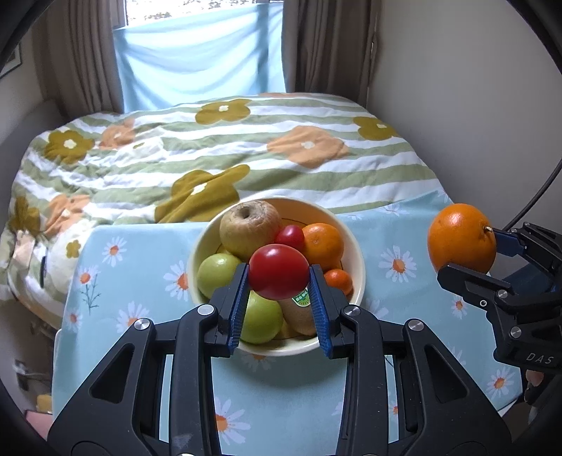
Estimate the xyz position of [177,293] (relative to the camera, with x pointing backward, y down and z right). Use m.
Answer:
(-0.236, 0.099, -0.128)

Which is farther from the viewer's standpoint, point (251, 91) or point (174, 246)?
point (251, 91)

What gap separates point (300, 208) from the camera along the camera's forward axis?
29.2cm

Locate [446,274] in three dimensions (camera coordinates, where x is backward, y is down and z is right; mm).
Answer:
(-100, 37, 103)

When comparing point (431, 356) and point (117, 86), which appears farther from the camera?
point (117, 86)

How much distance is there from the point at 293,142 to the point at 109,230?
65.4cm

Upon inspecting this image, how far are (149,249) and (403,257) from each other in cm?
37.1

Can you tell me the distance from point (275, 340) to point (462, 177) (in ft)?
3.030

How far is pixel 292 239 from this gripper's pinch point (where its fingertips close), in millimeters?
91

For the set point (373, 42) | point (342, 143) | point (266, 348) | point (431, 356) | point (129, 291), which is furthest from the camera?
point (373, 42)

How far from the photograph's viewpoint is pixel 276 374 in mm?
182

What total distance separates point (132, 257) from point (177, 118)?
833mm

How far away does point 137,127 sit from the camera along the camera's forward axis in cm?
83.0

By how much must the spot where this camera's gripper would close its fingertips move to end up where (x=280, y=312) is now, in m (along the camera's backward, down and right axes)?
(-0.059, 0.057, 0.000)

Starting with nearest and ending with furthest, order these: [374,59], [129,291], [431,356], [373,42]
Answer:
1. [431,356]
2. [129,291]
3. [373,42]
4. [374,59]

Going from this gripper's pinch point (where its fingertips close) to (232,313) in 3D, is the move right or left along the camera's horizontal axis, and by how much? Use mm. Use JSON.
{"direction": "left", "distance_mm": 19}

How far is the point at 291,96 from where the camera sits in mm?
1023

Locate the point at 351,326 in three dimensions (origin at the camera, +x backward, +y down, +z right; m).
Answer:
(-0.072, 0.043, 0.028)

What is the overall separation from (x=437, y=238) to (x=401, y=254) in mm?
184

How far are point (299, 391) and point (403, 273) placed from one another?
0.664 ft

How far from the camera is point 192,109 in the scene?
0.915 m

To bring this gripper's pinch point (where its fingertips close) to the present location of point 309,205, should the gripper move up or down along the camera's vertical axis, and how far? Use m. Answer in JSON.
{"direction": "up", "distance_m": 0.047}

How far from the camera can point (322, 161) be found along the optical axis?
689 millimetres

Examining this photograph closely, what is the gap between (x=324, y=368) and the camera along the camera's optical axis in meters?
0.186

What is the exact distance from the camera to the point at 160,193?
0.605m

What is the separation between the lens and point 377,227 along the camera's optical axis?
12.12 inches
